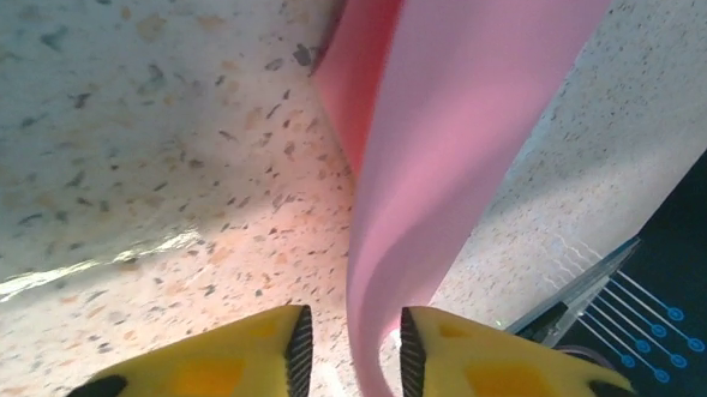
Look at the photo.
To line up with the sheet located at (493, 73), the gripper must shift right.
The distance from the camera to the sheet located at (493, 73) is 0.13 m.
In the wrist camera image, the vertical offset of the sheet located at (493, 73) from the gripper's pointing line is 0.03 m up.
